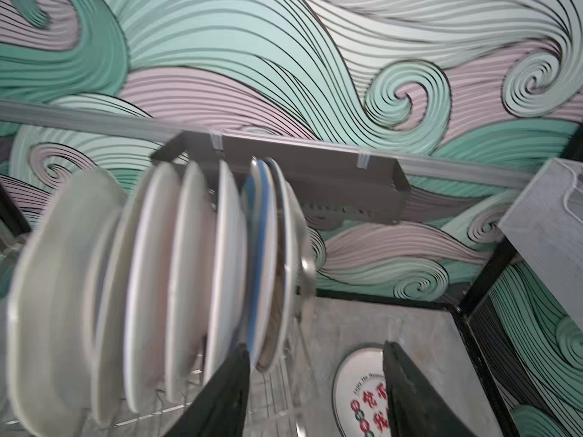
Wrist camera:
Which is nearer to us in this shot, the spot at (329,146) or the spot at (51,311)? spot at (51,311)
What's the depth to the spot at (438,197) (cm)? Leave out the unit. 51.2
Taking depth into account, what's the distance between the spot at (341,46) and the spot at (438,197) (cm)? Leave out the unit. 34.8
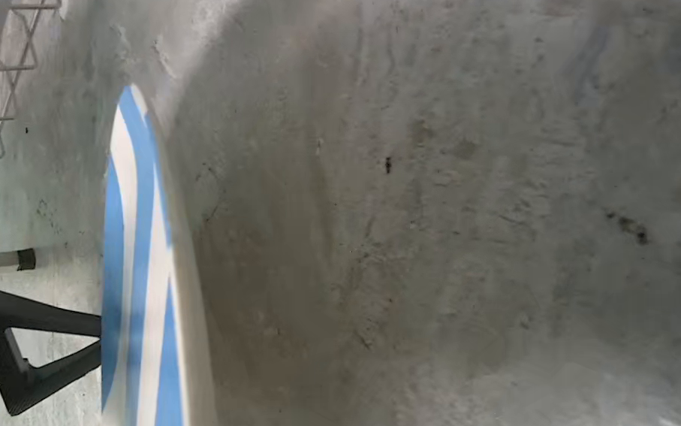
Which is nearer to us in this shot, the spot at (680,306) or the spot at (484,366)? spot at (680,306)
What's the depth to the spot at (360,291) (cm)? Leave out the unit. 17.2
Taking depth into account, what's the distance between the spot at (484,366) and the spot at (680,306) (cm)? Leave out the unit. 4.4
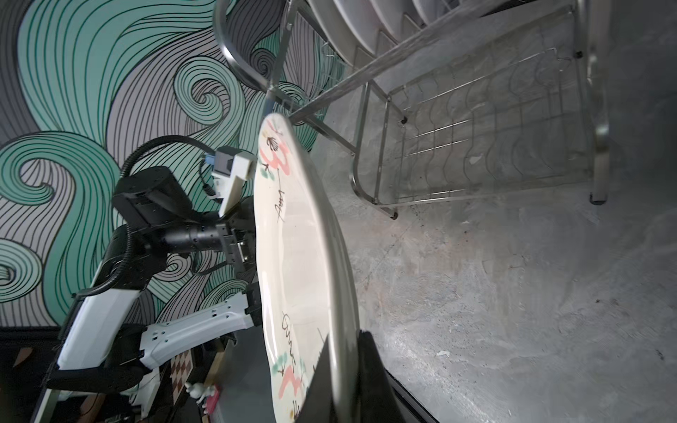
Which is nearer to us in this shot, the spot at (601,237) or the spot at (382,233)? spot at (601,237)
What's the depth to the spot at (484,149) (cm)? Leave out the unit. 43.1
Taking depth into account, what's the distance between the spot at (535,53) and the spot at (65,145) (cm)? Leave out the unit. 95.8
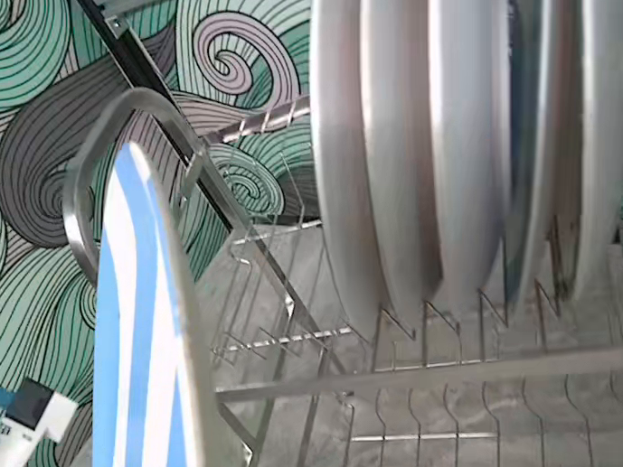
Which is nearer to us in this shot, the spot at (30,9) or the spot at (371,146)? spot at (371,146)
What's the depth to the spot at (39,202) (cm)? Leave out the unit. 81.4
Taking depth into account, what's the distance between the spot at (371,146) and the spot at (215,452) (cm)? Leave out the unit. 17.3
